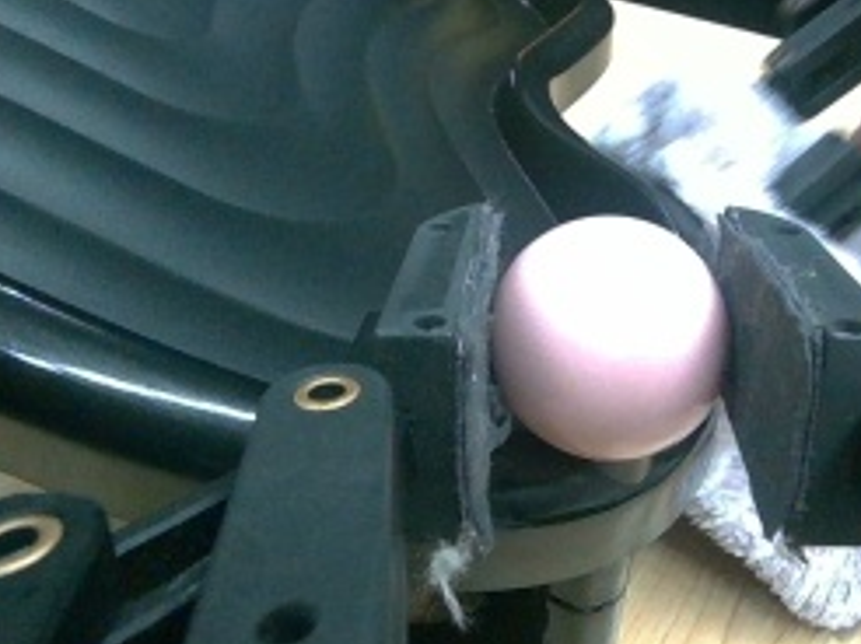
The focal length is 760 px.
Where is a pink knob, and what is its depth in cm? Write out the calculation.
Location: (607, 337)
Edges: (590, 460), (625, 217)
Apparent size = √((625 - 590)² + (460 - 217)²) = 246 px
Actual size ≈ 3.1 cm
Distance = focal length · actual size / apparent size = 760 · 3.1 / 246 = 9.6 cm
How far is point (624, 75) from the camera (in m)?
0.505
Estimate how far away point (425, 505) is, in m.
0.078
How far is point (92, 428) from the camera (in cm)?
10.2
